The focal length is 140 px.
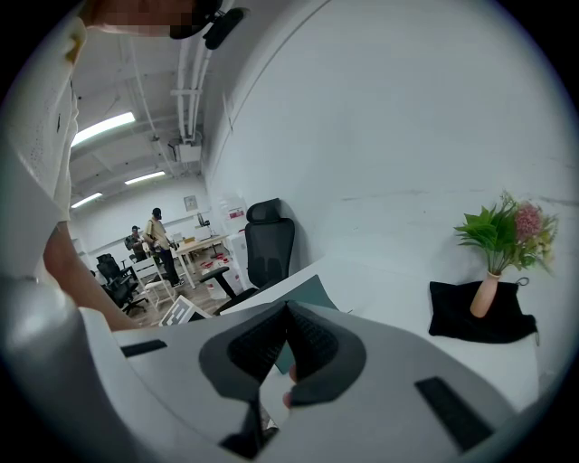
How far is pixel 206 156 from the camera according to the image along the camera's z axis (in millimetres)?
2818

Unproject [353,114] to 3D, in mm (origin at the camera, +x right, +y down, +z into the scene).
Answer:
(247, -457, 393)

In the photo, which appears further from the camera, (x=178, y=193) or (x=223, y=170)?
(x=178, y=193)

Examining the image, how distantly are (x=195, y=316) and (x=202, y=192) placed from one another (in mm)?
5137

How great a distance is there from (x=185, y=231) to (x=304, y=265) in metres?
4.839

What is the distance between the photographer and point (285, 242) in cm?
89.3

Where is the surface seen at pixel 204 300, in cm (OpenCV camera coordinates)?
(-128.2, 102.0, 179.8)

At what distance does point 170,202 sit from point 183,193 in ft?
1.728

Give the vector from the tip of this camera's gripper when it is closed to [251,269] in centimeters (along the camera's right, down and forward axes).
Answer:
(-31.6, 25.5, 103.8)

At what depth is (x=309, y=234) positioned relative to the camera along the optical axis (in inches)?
31.93

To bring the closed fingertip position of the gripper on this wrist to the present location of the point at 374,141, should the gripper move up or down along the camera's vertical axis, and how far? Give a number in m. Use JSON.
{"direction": "up", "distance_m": 0.382}

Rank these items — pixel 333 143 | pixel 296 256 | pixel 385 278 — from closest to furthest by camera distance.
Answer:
pixel 385 278, pixel 333 143, pixel 296 256

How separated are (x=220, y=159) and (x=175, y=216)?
341.6 centimetres

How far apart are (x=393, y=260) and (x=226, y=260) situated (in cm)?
206.8

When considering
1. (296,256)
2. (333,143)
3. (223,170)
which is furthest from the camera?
(223,170)

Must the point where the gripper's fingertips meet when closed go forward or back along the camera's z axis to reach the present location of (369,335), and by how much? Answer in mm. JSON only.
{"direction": "back", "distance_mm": 48}

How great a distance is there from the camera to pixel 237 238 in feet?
5.032

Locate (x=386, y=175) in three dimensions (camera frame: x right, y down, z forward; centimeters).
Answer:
(34.1, -20.3, 39.4)

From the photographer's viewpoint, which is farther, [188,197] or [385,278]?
[188,197]

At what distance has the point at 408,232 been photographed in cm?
38.6

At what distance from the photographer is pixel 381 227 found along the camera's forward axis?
0.466 m

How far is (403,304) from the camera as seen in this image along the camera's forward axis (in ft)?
1.017

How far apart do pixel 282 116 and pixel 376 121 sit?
57.0 centimetres

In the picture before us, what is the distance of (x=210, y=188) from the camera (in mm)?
3278

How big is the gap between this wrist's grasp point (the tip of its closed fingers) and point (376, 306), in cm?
39.8

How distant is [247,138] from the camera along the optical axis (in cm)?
107.6

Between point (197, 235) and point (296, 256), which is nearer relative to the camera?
point (296, 256)
